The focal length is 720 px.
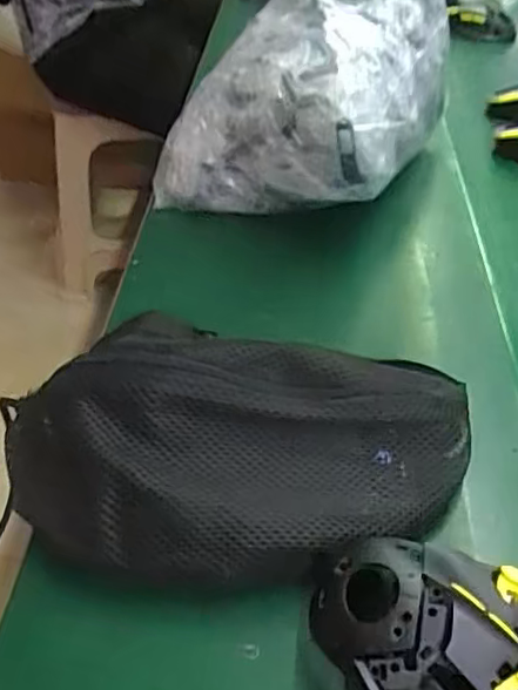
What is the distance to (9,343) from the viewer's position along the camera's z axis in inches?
62.27

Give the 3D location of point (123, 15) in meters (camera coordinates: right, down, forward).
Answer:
(-0.242, -0.590, 1.280)

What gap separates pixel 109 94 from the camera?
1383mm

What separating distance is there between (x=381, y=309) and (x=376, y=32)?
237mm

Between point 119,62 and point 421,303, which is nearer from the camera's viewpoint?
point 421,303

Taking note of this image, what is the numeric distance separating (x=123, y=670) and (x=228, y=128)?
1.372 feet

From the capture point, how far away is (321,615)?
360 mm

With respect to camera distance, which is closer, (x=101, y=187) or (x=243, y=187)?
(x=243, y=187)

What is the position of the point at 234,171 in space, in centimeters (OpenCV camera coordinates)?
(-2.1, -14.8, 61.1)

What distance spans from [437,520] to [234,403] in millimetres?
129

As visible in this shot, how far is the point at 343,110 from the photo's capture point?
1.704 feet

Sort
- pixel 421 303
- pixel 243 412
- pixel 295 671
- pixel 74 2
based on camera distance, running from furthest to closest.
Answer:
1. pixel 74 2
2. pixel 421 303
3. pixel 243 412
4. pixel 295 671

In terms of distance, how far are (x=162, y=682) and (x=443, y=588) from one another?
0.14 meters

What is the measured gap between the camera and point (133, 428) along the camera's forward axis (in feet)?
1.27

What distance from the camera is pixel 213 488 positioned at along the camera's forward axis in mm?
376

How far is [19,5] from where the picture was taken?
1240mm

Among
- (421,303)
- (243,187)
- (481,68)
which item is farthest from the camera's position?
(481,68)

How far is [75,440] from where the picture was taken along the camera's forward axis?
391mm

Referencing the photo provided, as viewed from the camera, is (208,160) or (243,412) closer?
(243,412)

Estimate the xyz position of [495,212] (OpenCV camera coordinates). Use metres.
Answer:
(0.222, -0.124, 0.667)

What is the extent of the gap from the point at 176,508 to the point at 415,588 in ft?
0.42

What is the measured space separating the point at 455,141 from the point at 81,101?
34.90 inches

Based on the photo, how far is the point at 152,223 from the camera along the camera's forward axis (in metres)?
0.67
